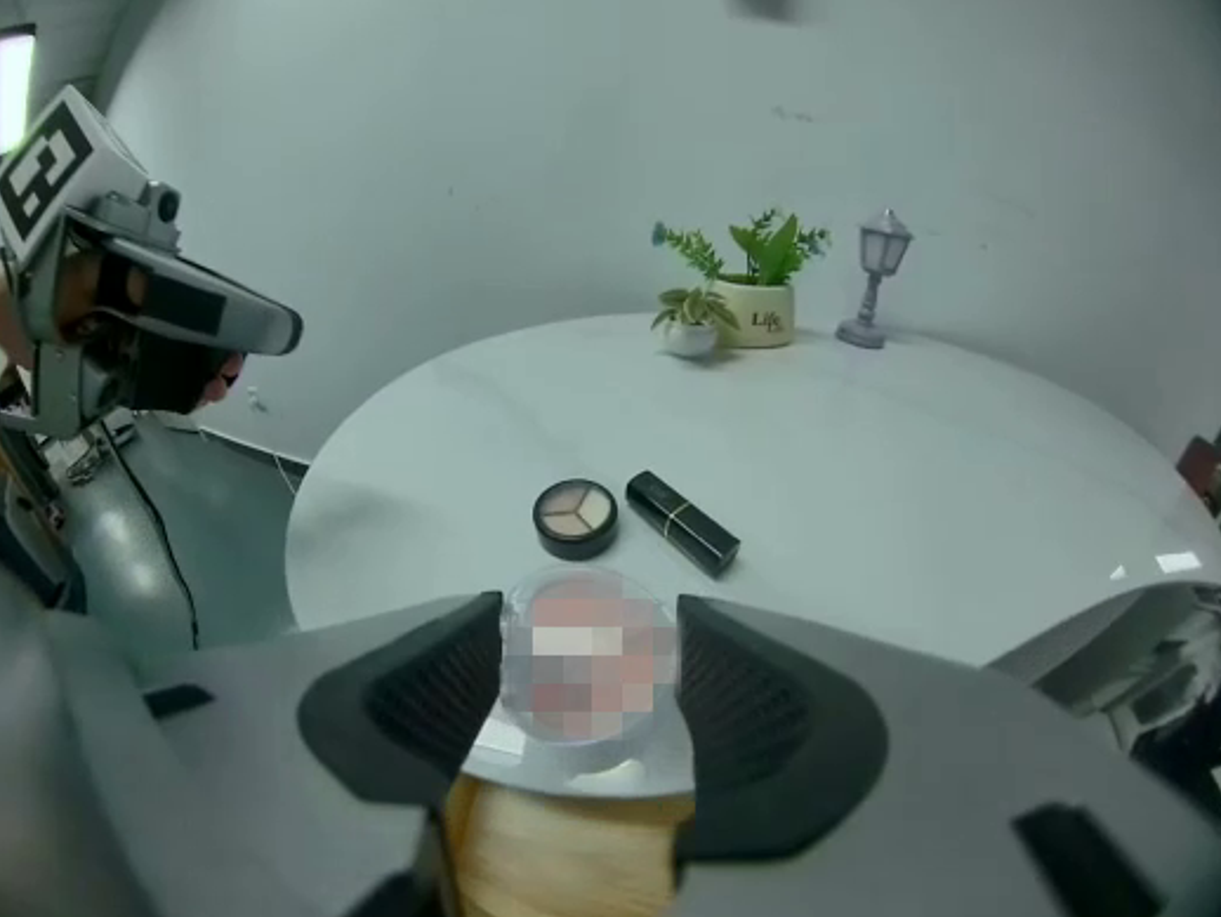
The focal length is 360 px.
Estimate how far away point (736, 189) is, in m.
0.476
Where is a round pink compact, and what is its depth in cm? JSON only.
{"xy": [588, 651], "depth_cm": 9.5}
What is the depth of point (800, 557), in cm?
18.5
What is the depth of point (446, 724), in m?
0.069
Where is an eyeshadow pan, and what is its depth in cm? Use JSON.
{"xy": [576, 510], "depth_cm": 20.6}
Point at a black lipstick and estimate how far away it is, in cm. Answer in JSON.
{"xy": [682, 519], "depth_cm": 19.0}
